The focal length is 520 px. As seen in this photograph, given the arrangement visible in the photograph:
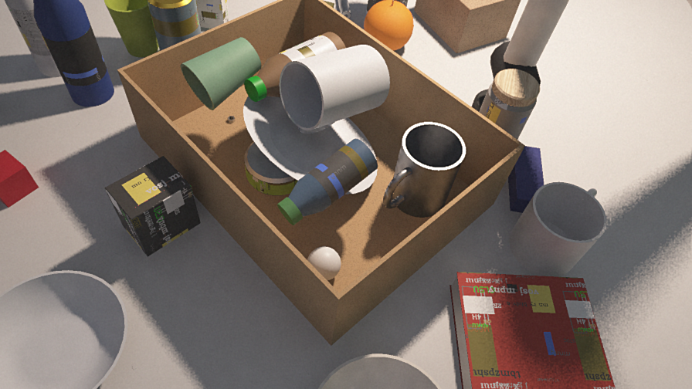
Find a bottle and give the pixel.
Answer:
(329,181)

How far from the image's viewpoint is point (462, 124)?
0.66 meters

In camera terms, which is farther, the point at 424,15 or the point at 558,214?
the point at 424,15

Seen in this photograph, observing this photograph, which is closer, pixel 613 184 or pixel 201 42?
pixel 201 42

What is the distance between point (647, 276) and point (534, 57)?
0.32m

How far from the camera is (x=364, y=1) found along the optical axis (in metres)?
0.97

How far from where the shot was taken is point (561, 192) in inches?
25.24

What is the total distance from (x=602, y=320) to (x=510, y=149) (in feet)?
0.76

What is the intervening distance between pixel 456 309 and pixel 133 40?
0.62m

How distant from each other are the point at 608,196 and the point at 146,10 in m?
0.72

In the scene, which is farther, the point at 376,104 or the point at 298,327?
the point at 376,104

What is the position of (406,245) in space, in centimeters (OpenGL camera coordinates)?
(6.1, -5.2, -52.2)

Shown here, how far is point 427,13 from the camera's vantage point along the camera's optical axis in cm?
92.6

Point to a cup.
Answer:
(221,71)

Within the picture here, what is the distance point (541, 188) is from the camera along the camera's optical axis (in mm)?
621

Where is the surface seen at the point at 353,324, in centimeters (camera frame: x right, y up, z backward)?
(0.8, -14.6, -57.9)

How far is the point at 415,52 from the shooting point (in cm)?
88.7

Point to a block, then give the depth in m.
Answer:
[525, 178], 0.699 m

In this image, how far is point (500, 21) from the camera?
2.914ft

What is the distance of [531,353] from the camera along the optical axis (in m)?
0.55
